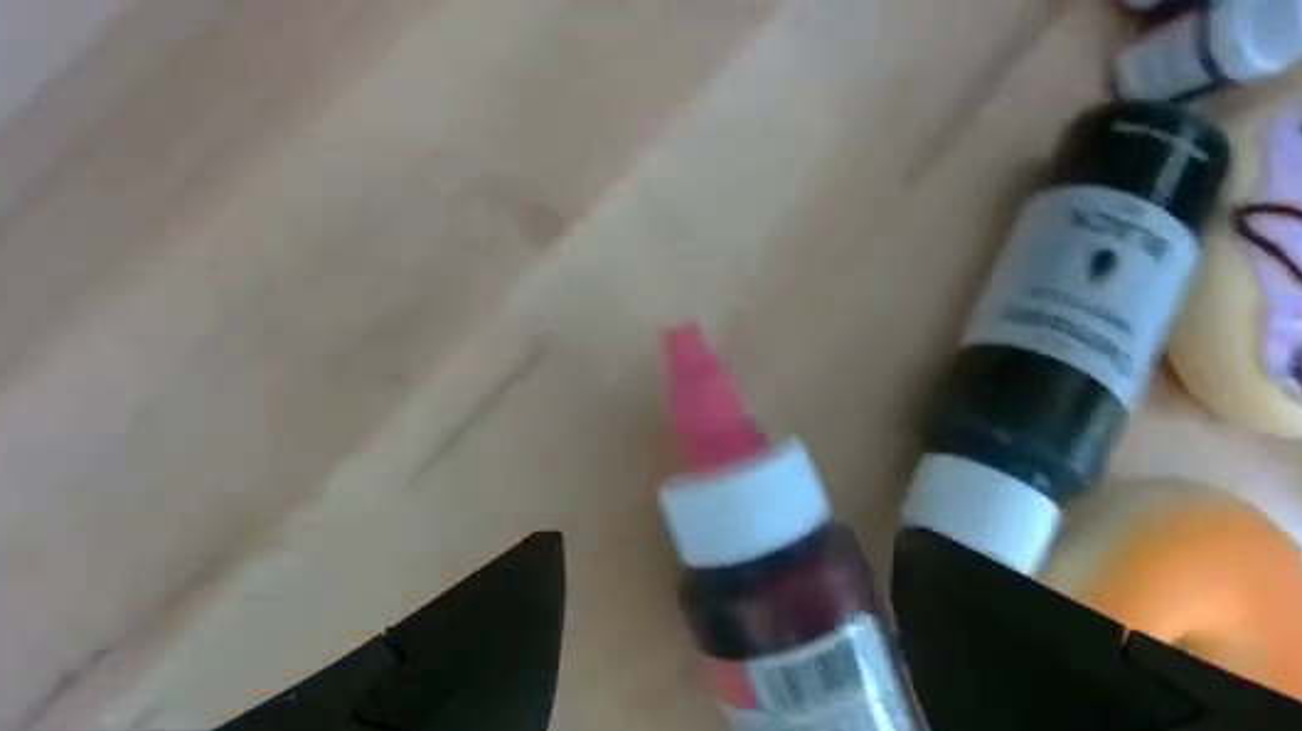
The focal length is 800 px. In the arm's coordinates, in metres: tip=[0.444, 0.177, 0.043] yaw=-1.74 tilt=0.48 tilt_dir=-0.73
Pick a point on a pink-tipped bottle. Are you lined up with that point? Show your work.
Pink-tipped bottle: at (781, 611)
Where the gripper would land: (698, 555)
Gap right in the image ≈ 0.012 m
Gap up in the image ≈ -0.009 m
Image right, in the arm's axes = (cos(yaw), sin(yaw)) = (cos(-1.74), sin(-1.74)) = (-0.168, -0.986)
Image up, in the arm's axes = (-sin(yaw), cos(yaw)) = (0.986, -0.168)
Move = gap right * image right + gap up * image up = 0.012 * (-0.168, -0.986) + (-0.009) * (0.986, -0.168) = (-0.011, -0.010) m
New position = tip + move = (0.444, 0.177) + (-0.011, -0.010) = (0.433, 0.167) m
Length of the move = sqrt((-0.011)^2 + (-0.010)^2) = 0.015 m
Lined up (within 0.02 m)? 0.015 < 0.02, so yes
